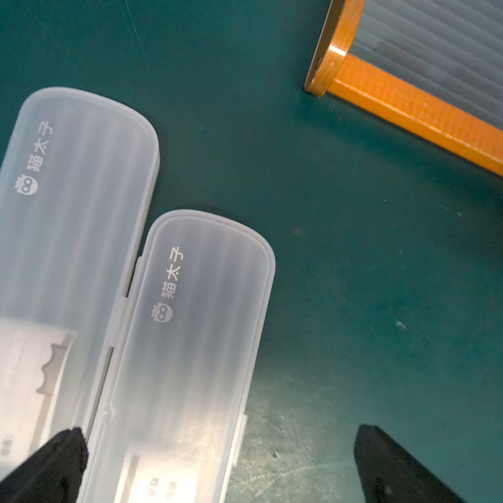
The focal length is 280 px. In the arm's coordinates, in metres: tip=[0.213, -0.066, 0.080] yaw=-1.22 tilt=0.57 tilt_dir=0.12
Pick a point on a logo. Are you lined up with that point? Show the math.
Logo: at (163, 311)
Where the gripper would land: (207, 375)
Gap right in the image ~ -0.023 m
Gap up in the image ~ 0.032 m
Image right, in the arm's axes = (cos(yaw), sin(yaw)) = (cos(-1.22), sin(-1.22)) = (0.344, -0.939)
Image up, in the arm's axes = (-sin(yaw), cos(yaw)) = (0.939, 0.344)
Move = gap right * image right + gap up * image up = -0.023 * (0.344, -0.939) + 0.032 * (0.939, 0.344) = (0.022, 0.033) m
Target = tip + move = (0.213, -0.066) + (0.022, 0.033) = (0.235, -0.033) m
Length of the move = sqrt(0.022**2 + 0.033**2) = 0.040 m
Lined up (within 0.02 m)? 0.040 >= 0.02, so no
